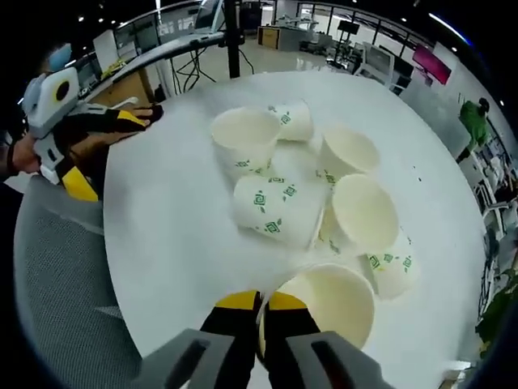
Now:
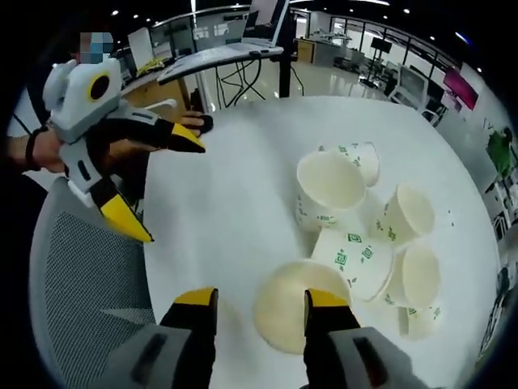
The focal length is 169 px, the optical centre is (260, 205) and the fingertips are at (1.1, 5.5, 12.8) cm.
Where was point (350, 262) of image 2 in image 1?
[271, 201]
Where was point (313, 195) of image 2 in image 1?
[225, 144]
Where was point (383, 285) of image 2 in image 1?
[316, 224]
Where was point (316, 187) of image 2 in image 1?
[230, 137]
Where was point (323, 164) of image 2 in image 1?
[237, 117]
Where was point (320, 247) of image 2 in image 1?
[237, 191]
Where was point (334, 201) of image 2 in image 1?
[246, 145]
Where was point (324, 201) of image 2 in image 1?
[236, 146]
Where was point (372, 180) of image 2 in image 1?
[308, 132]
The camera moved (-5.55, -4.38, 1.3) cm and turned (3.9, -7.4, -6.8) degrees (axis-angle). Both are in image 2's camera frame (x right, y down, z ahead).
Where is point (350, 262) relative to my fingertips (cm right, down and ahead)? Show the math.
In image 1: (271, 201)
Lens distortion: too large to triangulate
Depth: about 13.6 cm
Right of the camera: about 8.4 cm
Down from the camera: about 5.3 cm
From the fingertips = (right, down, depth) - fingertips = (8.4, 5.3, 13.6) - (1.1, 5.5, 12.8) = (7.3, -0.2, 0.8) cm
Would the fingertips close on that exact spot? no
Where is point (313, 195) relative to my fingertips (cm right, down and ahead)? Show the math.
In image 1: (225, 144)
Lens distortion: small
Corrected for the turn = (225, 144) rotated by (-3.9, 7.4, 6.8) degrees = (254, 155)
Shift in x = 254 - 313 = -59 px
Pixels from centre = 254 - 260 = -6 px
Depth = (focal length * move right - pixels from centre * move ahead) / shift = (169 * (-5.55) - (-6) * 1.3) / (-59) = (-937.95 - (-7.8)) / (-59) = -930.15 / (-59) = 15.8 cm
Right of the camera: about 5.1 cm
Down from the camera: about -1.0 cm
From the fingertips = (right, down, depth) - fingertips = (5.1, -1.0, 15.8) - (1.1, 5.5, 12.8) = (4.0, -6.5, 3.0) cm
Would the fingertips close on that exact spot? no
